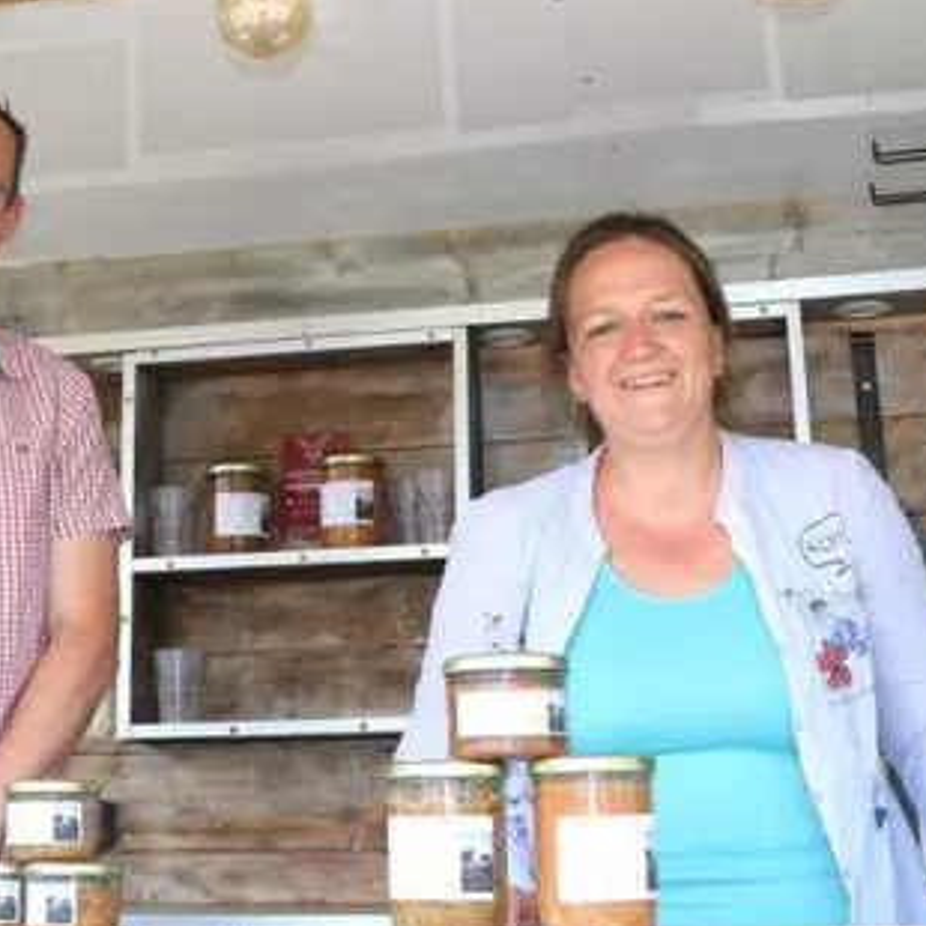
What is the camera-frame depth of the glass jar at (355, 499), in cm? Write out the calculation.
Opposite edges: (350, 452), (350, 546)
Physical span across the line of sight ≈ 18.5 cm
Apparent span = 546 - 452 = 94 px
Focal length ≈ 2000 px
Depth = focal length · physical span / apparent span = 2000 · 18.5 / 94 = 393.6 cm
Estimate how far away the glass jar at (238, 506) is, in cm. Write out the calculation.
Opposite edges: (238, 460), (238, 552)
Physical span across the line of sight ≈ 18.4 cm
Apparent span = 552 - 460 = 92 px
Depth = focal length · physical span / apparent span = 2000 · 18.4 / 92 = 400.0 cm
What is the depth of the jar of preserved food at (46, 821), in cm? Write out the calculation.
Opposite edges: (2, 821), (103, 821)
Physical span across the line of sight ≈ 7.4 cm
Apparent span = 103 - 2 = 101 px
Depth = focal length · physical span / apparent span = 2000 · 7.4 / 101 = 146.5 cm
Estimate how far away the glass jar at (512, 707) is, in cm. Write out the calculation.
Opposite edges: (445, 707), (566, 707)
Physical span across the line of sight ≈ 8.2 cm
Apparent span = 566 - 445 = 121 px
Depth = focal length · physical span / apparent span = 2000 · 8.2 / 121 = 135.5 cm
